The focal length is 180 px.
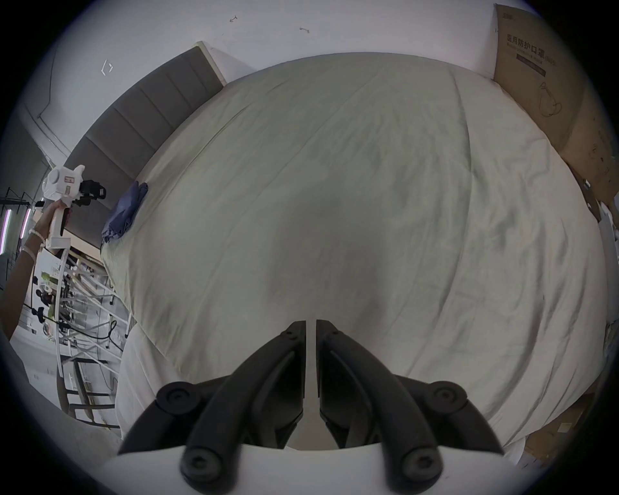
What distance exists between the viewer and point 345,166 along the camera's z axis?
0.656ft

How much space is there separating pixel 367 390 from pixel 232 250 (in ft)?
0.62

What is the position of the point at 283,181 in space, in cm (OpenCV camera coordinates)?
(-3.2, -8.2, 21.5)

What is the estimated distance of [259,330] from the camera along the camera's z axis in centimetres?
15.5

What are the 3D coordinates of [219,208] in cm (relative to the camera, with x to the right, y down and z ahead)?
(-12.3, -5.4, 22.9)

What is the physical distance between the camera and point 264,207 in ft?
0.68

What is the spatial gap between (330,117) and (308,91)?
16.6cm

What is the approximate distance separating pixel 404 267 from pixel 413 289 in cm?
2.0

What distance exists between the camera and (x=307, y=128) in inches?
9.85

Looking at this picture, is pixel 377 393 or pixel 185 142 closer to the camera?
pixel 377 393

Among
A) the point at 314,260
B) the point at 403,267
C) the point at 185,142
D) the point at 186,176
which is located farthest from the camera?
the point at 185,142

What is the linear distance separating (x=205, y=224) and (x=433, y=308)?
0.28m

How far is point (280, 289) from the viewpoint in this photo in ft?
0.54

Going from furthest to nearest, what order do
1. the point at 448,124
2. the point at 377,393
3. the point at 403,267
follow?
the point at 448,124, the point at 403,267, the point at 377,393

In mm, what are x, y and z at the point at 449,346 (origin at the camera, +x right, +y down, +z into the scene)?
(115, 81, 107)

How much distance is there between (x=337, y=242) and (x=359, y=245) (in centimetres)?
2.1

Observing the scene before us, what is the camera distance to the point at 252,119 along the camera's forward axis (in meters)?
0.32

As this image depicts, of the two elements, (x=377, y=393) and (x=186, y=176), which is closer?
(x=377, y=393)

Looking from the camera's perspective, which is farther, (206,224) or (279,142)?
(279,142)

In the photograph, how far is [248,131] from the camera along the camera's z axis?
0.980ft

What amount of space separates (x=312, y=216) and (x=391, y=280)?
98 millimetres

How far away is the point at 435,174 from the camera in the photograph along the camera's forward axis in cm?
16.7

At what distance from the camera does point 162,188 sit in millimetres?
327
